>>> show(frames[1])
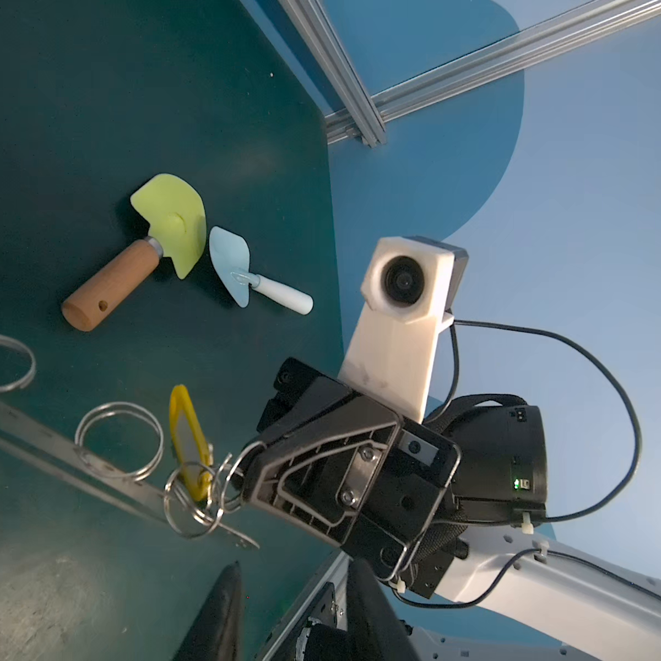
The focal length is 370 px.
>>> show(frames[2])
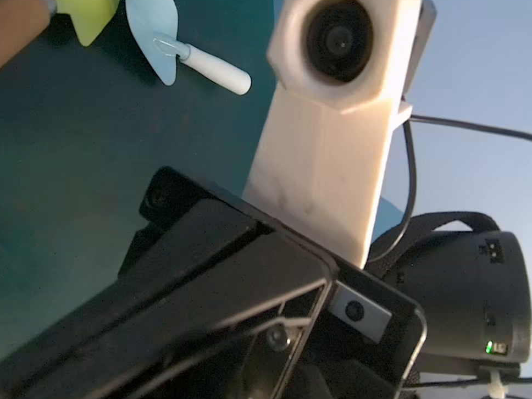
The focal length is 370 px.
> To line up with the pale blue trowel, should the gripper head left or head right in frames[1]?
left
